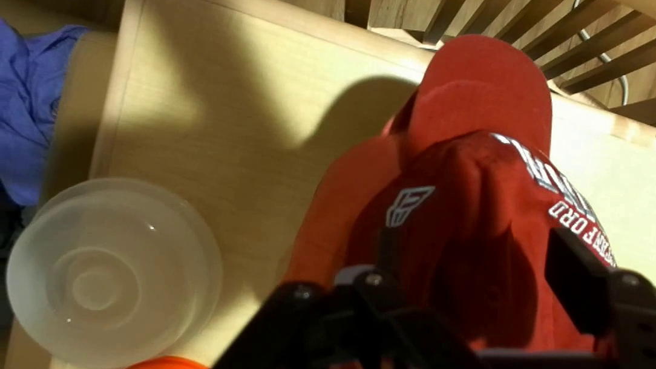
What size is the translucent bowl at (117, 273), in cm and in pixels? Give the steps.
Real size ≈ 18.5 cm
Opposite edges: (74, 186), (150, 356)
Size in the image = sqrt((150 - 74)^2 + (356 - 186)^2) = 186 px
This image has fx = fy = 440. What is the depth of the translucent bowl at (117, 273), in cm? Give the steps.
Depth = focal length * real size / size in the image = 440 * 18.5 / 186 = 43.8 cm
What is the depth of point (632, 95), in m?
1.30
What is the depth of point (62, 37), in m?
0.66
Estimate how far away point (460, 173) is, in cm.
18.5
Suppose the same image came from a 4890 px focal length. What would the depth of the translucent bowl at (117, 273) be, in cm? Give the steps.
Depth = focal length * real size / size in the image = 4890 * 18.5 / 186 = 486.4 cm
